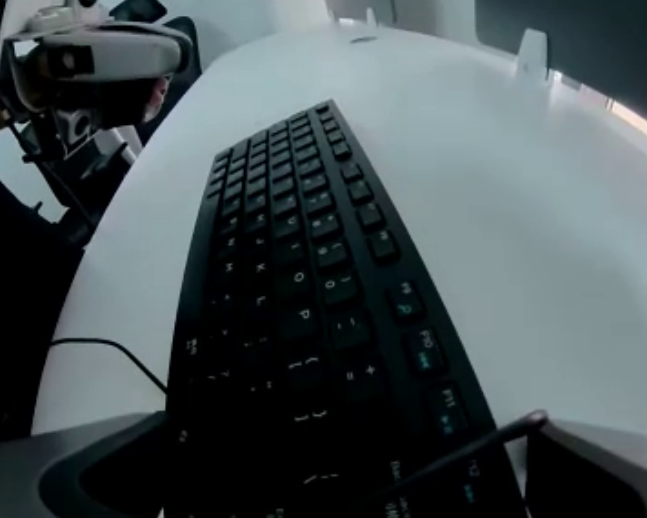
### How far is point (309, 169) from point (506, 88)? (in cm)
Roughly 26.7 cm in a straight line.

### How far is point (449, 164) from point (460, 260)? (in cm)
Roughly 8.8 cm in a straight line.

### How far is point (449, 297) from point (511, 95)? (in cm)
Roughly 26.5 cm in a straight line.

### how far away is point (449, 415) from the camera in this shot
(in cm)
It's roughly 7.9 cm from the lens.

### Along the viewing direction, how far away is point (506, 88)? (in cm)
Roughly 24.9 cm.

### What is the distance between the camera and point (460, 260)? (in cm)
13.1 cm, roughly.

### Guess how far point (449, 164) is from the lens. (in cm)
Depth: 18.2 cm.

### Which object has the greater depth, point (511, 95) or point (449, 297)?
Looks like point (511, 95).

